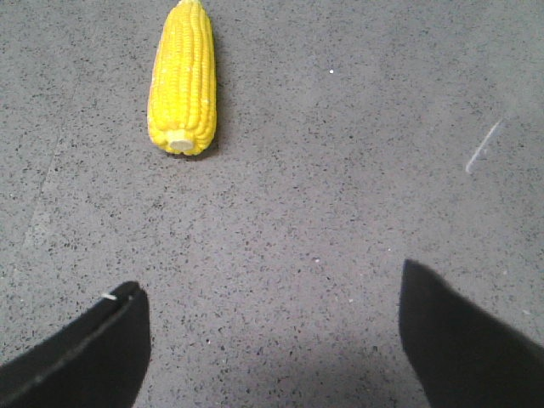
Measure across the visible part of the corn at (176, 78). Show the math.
Physical size ≈ 5.0 cm
Edges: (152, 78), (217, 78)
Apparent size = 217 - 152 = 65 px
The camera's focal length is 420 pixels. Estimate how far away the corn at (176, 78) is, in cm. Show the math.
Depth = focal length * physical size / apparent size = 420 * 5.0 / 65 = 32.3 cm
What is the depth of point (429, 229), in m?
0.31
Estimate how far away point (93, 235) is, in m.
0.29
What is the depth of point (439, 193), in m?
0.33
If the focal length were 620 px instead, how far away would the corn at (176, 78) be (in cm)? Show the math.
Depth = focal length * physical size / apparent size = 620 * 5.0 / 65 = 47.7 cm
